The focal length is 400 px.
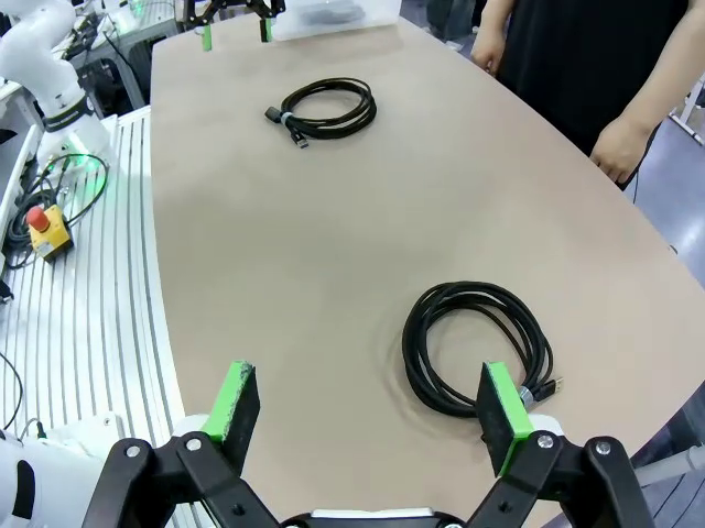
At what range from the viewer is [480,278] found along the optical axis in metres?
0.391

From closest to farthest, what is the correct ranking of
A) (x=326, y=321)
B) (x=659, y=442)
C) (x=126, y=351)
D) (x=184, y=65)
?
1. (x=326, y=321)
2. (x=126, y=351)
3. (x=184, y=65)
4. (x=659, y=442)

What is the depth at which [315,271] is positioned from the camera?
40.3 centimetres

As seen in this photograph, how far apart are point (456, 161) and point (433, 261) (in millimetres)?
171

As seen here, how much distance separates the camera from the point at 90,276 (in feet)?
1.944

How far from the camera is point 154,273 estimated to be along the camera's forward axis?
1.936ft

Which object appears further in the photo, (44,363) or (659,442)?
(659,442)

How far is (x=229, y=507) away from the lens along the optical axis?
6.9 cm

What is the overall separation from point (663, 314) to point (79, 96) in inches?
44.10

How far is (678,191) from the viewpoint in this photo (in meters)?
1.737

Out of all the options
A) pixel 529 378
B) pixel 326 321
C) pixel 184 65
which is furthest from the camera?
pixel 184 65

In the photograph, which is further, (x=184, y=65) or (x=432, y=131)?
(x=184, y=65)

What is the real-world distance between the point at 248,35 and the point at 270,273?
0.699 metres

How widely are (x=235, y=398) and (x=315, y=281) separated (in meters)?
0.290

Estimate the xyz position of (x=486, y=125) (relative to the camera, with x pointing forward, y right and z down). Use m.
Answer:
(0.543, 0.197, -0.218)

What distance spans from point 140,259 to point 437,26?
2.905 m

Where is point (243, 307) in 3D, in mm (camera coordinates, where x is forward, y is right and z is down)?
(382, -109, 35)

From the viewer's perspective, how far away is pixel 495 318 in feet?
1.189

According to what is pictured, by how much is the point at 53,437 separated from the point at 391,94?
0.740m

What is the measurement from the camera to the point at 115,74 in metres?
2.059

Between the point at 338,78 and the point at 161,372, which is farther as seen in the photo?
the point at 338,78

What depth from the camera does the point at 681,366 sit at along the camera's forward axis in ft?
1.038

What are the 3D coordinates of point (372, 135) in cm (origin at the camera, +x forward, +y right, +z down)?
(53.2, 2.6, -19.0)
